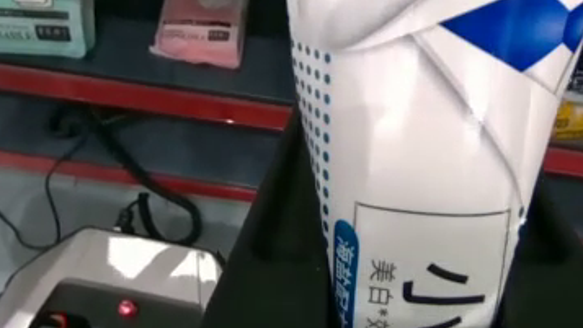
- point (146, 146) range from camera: 1.204m
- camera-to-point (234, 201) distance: 1.212m
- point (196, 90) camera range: 0.751m
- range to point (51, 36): 0.767m
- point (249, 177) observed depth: 1.157m
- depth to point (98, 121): 1.180m
